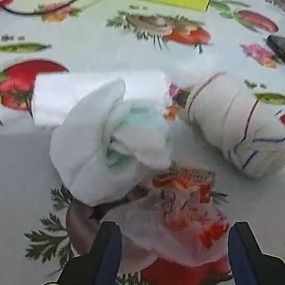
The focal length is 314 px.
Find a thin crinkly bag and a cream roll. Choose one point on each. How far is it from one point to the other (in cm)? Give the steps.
Thin crinkly bag: pixel (184, 222), depth ~ 18.2 cm
Cream roll: pixel (240, 130), depth ~ 19.7 cm
Offset across the image ~ 6.6 cm
Depth offset = 19.7 - 18.2 = 1.5 cm
Distance = sqrt(offset across the image**2 + depth offset**2) = sqrt(6.6**2 + 1.5**2) = 6.8 cm
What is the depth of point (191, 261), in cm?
16.9
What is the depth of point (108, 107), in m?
0.16
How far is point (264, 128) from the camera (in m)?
0.19
